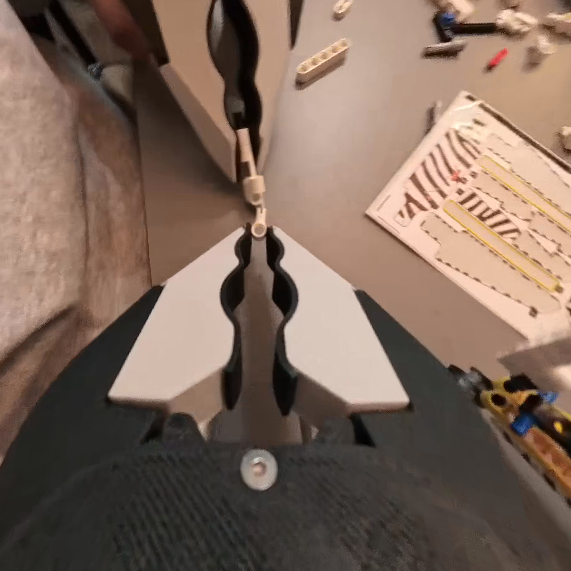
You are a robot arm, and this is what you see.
Could you check which is nearer to the camera, point (x=334, y=278) or point (x=445, y=150)? Answer: point (x=334, y=278)
What's the distance between point (x=445, y=150) and point (x=334, y=278), in m? Digits only. Answer: 0.141
Looking at this photo, what's the depth of point (x=552, y=217), in m? Digits only. Answer: 0.190
Please tell me the depth of point (x=413, y=76) as seen from the camera. (in m) Digits only. Answer: 0.195
What depth does the camera see point (x=449, y=218) at, in m? Digits only. Answer: 0.185
Give me the range from the camera to point (x=565, y=23). (in m) Digits only. Answer: 0.201
Straight-line distance, point (x=552, y=217) to point (x=413, y=76), in m? Digits only. Answer: 0.119
